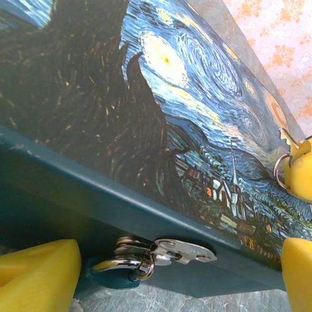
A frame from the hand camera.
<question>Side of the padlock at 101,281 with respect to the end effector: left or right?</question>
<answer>left</answer>
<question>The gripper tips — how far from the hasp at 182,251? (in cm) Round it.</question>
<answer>2 centimetres</answer>
